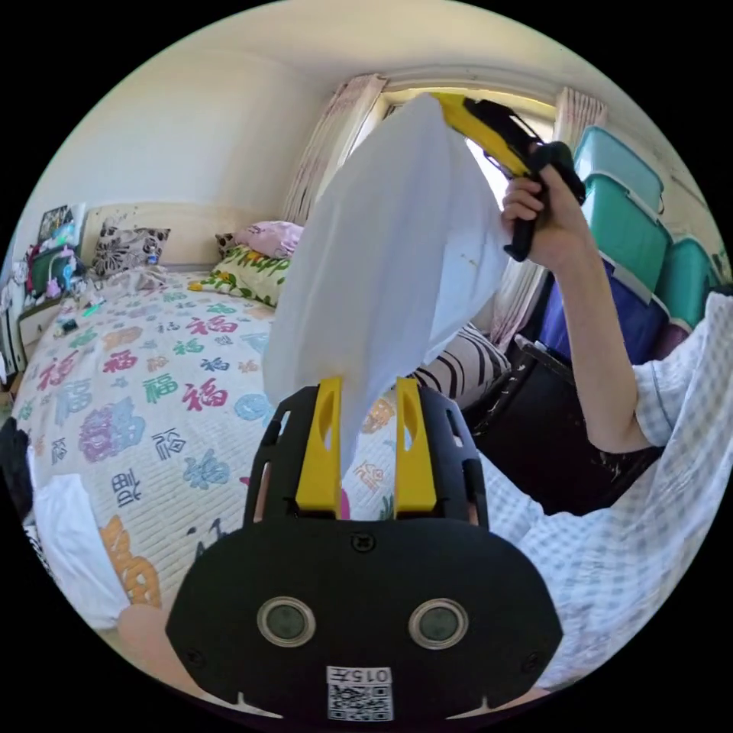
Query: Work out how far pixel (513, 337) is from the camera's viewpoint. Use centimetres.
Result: 75.8 centimetres
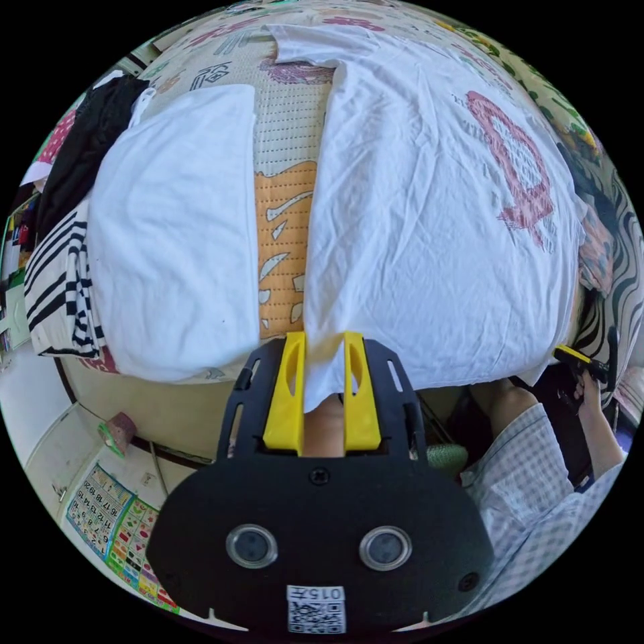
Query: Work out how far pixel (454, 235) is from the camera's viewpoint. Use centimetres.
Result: 14.9 centimetres
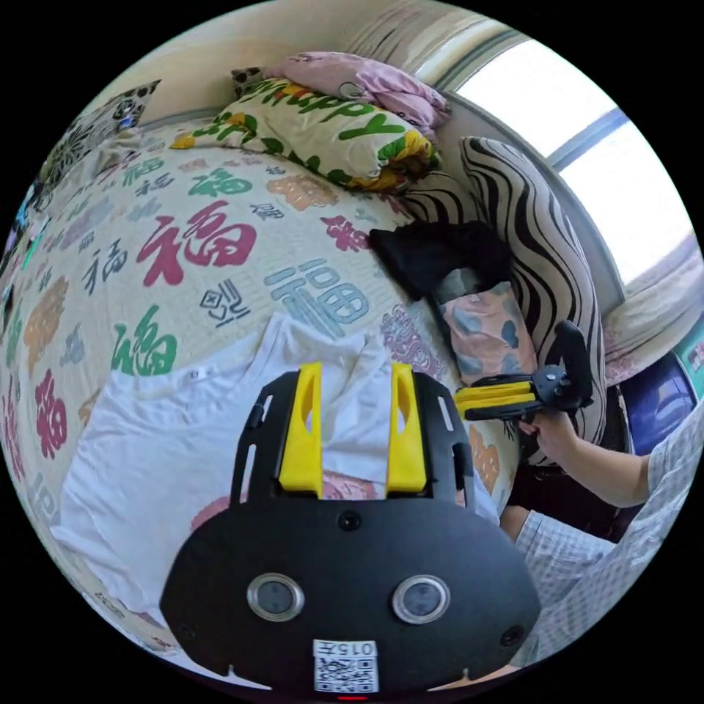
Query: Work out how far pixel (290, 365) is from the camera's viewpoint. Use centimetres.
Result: 25.6 centimetres
